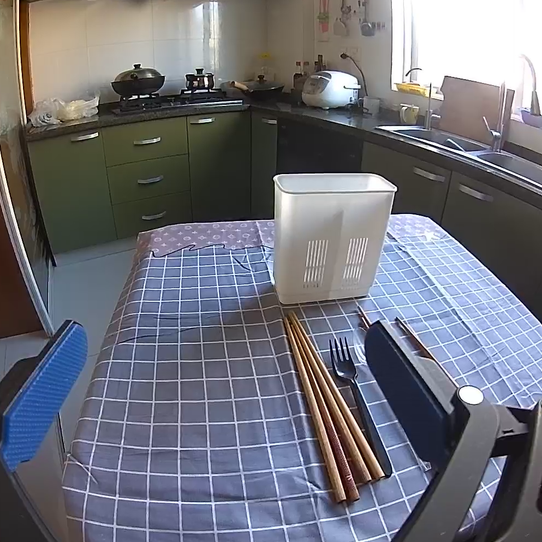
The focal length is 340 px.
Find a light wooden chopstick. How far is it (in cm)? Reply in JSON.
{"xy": [338, 490], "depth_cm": 20.0}
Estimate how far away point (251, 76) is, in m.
2.370
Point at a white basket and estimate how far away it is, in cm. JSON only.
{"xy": [332, 219], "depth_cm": 36.9}
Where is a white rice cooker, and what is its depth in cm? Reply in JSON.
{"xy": [326, 88], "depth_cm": 161.5}
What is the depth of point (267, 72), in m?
2.279
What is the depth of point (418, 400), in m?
0.069
